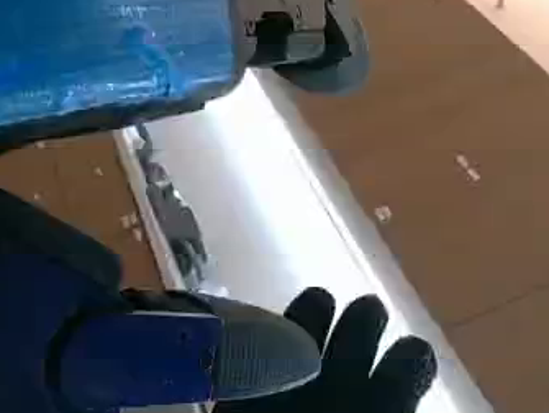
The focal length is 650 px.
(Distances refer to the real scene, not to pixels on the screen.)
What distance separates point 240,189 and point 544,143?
111.1 cm

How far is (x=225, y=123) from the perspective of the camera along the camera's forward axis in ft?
9.076

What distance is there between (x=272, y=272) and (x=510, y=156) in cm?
90.4

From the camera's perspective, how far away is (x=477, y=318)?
75.55 inches

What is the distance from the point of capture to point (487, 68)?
8.063ft

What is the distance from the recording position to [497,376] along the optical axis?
181.2cm

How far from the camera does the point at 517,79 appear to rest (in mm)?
2397

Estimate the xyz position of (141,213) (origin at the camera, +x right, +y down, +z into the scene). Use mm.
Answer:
(-449, 25, 2153)

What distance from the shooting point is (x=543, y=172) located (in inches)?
84.68

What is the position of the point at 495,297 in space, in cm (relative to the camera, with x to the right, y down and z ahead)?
(65.6, 27.1, 194.4)

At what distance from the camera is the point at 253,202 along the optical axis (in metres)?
2.494

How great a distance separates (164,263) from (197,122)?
0.965 metres

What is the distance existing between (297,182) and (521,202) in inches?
31.97

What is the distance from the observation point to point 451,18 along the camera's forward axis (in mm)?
2645

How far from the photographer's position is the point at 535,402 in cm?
175.1

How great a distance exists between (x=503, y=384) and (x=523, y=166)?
2.486 ft

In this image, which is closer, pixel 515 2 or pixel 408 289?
pixel 408 289

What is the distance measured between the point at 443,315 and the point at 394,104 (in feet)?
2.863

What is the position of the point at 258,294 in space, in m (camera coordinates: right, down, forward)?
(-0.059, 0.307, 2.255)
